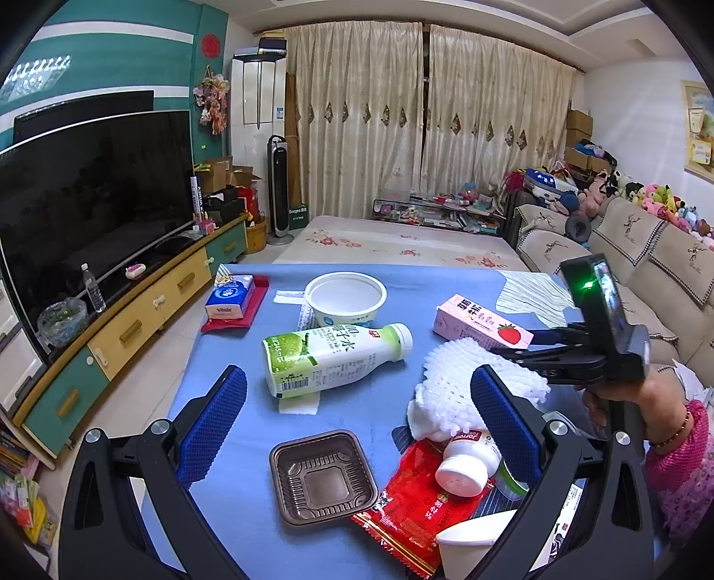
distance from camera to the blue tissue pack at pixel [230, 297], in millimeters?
Around 333 mm.
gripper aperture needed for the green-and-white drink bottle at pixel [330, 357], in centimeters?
Around 5.9 cm.
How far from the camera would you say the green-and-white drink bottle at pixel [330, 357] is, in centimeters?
Around 23.4 cm.
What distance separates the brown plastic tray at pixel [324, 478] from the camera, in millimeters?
Around 171 mm.
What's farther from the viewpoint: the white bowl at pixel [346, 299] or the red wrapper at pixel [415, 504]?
The white bowl.
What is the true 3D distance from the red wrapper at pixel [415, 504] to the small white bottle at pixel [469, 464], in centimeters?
Around 4.7 cm.
